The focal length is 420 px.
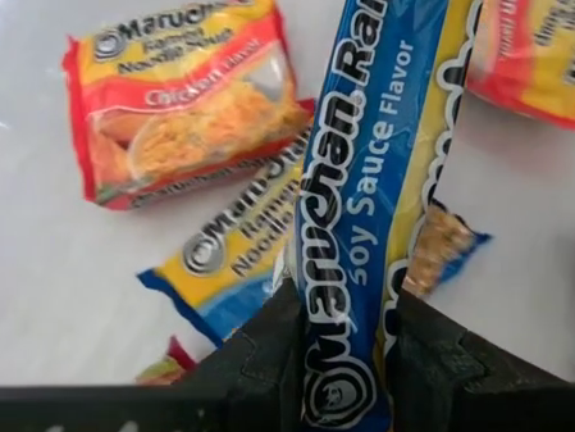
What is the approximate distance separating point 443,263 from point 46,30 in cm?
30.1

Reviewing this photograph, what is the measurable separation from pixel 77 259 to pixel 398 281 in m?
0.223

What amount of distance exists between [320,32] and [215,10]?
0.221 ft

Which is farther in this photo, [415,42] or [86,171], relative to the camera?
[86,171]

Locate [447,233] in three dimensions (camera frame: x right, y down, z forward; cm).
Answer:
(7.6, 0.9, 19.3)

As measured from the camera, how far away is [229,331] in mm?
195

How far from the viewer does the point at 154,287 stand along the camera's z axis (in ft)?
0.687

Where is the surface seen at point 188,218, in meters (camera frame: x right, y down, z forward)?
(-0.057, 0.002, 0.245)

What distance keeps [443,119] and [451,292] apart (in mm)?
160

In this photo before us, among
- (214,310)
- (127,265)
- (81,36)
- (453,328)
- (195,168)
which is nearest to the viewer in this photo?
(453,328)

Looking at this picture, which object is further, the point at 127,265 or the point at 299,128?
the point at 127,265

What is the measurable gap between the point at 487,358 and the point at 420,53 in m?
0.056

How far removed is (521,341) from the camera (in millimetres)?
203

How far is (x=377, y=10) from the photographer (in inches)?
3.12

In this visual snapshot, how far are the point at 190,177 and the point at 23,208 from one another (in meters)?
0.115

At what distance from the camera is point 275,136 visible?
21.6 centimetres

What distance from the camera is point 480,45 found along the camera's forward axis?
0.705ft

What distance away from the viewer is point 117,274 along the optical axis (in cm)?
24.1

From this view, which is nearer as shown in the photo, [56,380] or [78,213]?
[56,380]

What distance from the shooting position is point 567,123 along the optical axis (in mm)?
200

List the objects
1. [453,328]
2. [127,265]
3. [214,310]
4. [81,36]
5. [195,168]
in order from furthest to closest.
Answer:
[81,36] > [127,265] > [195,168] > [214,310] > [453,328]

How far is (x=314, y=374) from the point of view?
0.075m

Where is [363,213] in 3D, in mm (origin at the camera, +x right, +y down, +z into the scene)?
(14, 0, 77)
